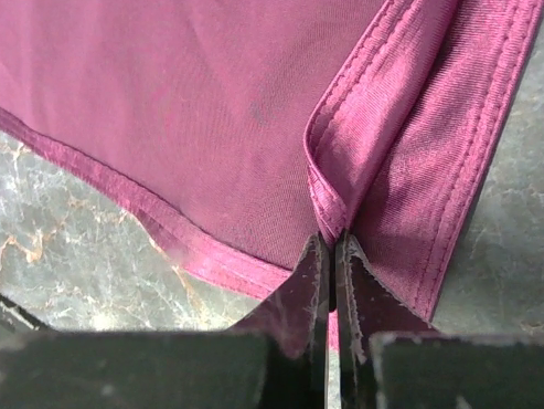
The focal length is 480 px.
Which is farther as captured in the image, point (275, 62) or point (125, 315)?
point (125, 315)

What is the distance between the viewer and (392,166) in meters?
0.134

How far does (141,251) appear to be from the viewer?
237 millimetres

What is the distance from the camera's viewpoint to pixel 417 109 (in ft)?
0.409

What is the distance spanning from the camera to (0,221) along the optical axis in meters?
0.351

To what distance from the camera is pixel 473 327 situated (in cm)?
12.8

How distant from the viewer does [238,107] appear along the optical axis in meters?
0.174

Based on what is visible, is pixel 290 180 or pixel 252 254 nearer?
pixel 290 180

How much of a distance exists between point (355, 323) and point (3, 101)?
0.297 m

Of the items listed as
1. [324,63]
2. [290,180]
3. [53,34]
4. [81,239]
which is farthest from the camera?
[81,239]

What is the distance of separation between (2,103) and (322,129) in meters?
0.241

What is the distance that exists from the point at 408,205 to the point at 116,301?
0.605 ft

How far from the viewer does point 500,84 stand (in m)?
0.109

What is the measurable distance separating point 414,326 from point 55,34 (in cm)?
23.8

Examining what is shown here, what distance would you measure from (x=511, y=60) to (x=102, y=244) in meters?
0.218

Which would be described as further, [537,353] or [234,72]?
[234,72]

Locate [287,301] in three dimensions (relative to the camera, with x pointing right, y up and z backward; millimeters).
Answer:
(3, -18, -92)

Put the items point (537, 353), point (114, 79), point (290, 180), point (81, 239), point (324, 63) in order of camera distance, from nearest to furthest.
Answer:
point (537, 353)
point (324, 63)
point (290, 180)
point (114, 79)
point (81, 239)

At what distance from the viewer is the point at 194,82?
187 millimetres

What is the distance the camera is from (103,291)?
272mm

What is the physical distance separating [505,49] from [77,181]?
0.224 meters

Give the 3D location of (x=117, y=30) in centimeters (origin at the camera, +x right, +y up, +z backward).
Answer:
(-6.5, 7.4, -21.2)

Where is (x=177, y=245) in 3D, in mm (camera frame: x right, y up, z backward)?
(-40, -18, -217)
